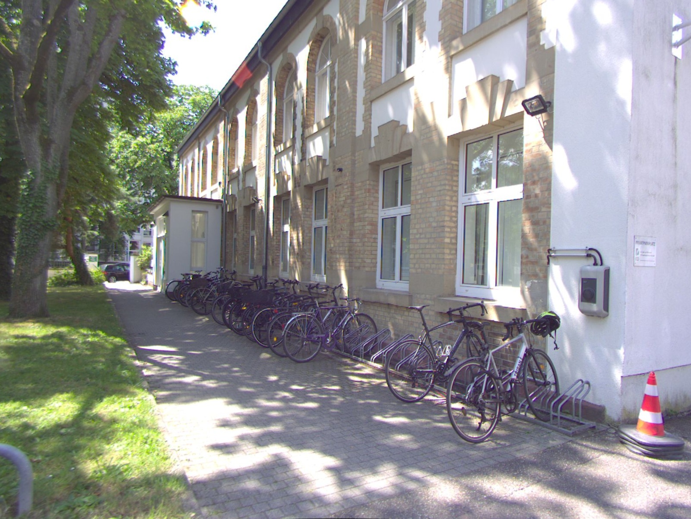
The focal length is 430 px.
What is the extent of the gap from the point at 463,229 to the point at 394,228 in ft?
5.21

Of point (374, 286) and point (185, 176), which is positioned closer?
point (374, 286)

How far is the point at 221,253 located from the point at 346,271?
9528 millimetres

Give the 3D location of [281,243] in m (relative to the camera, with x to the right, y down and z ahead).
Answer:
(-1.89, -0.45, 12.49)

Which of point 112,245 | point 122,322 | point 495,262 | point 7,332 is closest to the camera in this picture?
point 495,262

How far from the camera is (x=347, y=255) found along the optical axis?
8.45 m

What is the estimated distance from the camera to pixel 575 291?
4333 millimetres

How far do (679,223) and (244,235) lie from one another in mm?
12551

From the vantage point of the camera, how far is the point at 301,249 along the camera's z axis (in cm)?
1063

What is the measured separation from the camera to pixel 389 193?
27.8ft

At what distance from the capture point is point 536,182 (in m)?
5.01

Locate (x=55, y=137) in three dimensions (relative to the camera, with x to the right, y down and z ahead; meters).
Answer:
(-5.89, -2.38, 8.58)

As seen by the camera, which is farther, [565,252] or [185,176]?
[185,176]

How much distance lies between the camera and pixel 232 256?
1675 cm

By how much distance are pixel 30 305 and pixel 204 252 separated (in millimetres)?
8675

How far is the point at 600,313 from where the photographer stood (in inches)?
164

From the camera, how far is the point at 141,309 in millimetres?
12334

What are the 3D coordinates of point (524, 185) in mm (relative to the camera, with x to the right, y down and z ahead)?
(2134, -846, 5108)

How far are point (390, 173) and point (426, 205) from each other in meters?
2.07

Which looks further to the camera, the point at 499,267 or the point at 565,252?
the point at 499,267

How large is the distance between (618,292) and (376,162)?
5.00 m

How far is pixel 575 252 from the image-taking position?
447cm

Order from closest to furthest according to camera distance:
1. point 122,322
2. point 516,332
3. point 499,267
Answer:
point 516,332, point 499,267, point 122,322
